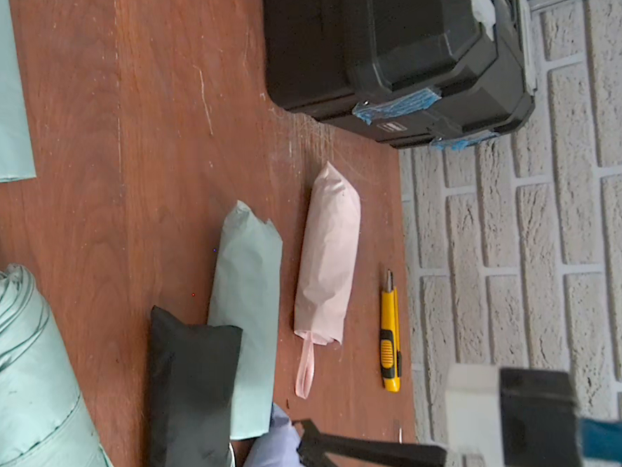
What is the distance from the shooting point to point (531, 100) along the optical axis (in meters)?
0.712

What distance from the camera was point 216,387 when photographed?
328 mm

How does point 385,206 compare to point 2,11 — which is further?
point 385,206

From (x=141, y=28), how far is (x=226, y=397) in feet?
0.863

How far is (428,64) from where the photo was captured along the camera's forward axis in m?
0.436

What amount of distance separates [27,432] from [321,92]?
1.236ft

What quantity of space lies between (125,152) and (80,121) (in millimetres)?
40

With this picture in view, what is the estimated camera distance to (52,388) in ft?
0.661

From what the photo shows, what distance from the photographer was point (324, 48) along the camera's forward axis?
0.452 m

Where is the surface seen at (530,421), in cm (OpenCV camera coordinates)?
(8.5, 7.3, 22.8)

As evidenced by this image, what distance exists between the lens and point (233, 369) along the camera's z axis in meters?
0.343

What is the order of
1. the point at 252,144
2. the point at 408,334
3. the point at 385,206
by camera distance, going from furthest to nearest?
the point at 408,334 > the point at 385,206 > the point at 252,144

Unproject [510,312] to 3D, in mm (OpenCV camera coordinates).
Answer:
(273, 110, 803)

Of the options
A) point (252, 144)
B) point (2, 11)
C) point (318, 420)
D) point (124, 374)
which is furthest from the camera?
point (318, 420)

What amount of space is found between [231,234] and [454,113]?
327 millimetres

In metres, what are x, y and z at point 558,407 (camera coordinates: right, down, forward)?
(0.094, 0.066, 0.227)

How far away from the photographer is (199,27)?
395 mm

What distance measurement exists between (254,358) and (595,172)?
1.927 feet

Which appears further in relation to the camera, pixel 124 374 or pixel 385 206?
pixel 385 206

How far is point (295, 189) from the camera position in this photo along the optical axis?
523mm

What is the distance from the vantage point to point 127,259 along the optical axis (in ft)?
1.015

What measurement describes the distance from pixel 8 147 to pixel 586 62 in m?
0.773

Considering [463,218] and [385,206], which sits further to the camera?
[463,218]
